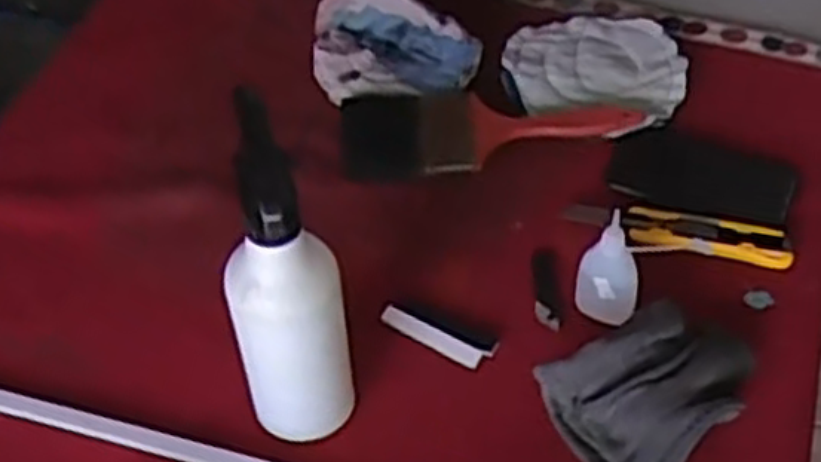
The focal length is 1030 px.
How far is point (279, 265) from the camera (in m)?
0.59
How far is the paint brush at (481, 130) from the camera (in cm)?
89.2
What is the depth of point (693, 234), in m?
0.81
